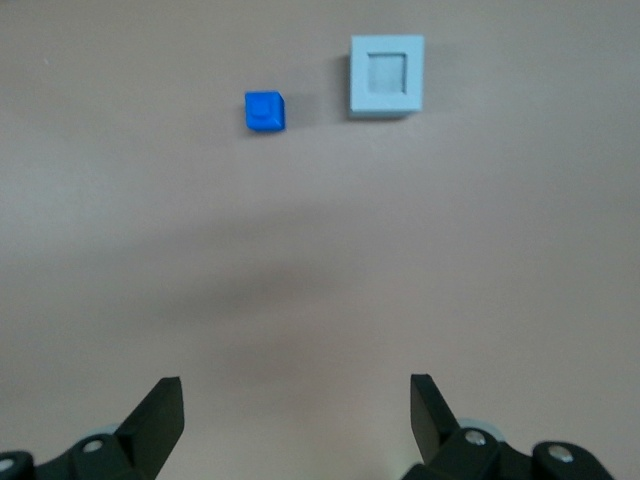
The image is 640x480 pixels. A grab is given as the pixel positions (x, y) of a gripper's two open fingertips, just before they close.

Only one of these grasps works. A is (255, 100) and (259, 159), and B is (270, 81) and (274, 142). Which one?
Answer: B

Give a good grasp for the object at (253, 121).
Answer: [[241, 112], [289, 113]]

